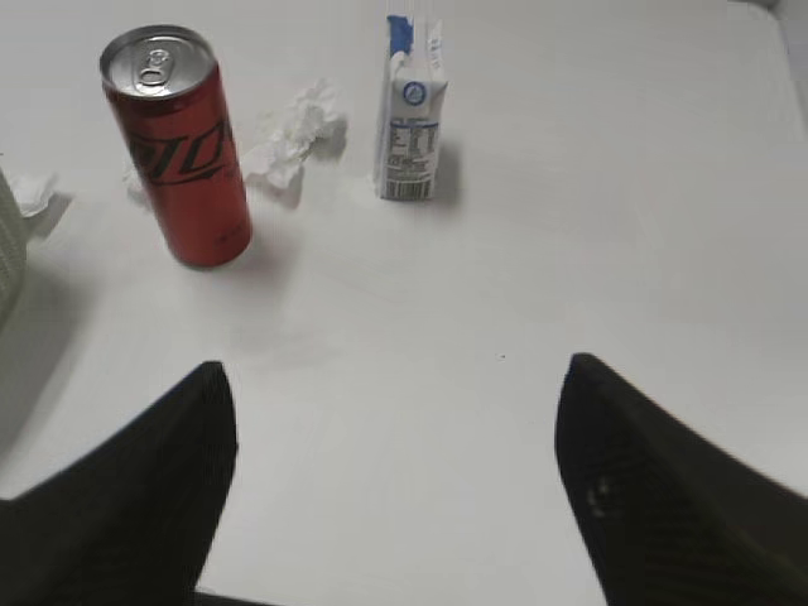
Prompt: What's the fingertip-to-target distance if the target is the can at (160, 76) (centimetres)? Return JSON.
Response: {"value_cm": 23.8}

